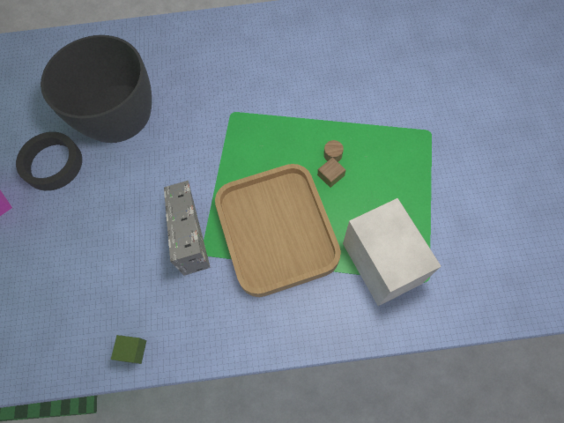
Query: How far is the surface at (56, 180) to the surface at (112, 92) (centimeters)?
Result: 19.6
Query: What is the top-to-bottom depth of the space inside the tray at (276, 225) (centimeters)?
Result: 1.7
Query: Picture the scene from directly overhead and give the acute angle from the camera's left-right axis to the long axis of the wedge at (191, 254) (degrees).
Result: 73
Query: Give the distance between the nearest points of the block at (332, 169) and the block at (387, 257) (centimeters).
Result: 9.2
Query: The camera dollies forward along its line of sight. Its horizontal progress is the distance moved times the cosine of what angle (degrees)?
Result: 68
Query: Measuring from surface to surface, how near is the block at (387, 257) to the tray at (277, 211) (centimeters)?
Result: 1.1
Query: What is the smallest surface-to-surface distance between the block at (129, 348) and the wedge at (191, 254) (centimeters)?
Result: 10.6
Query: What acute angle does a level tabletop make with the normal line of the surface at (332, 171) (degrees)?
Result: 90
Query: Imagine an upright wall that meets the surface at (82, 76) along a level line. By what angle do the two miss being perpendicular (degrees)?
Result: 78
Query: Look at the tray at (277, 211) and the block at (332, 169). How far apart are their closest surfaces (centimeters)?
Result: 1.5
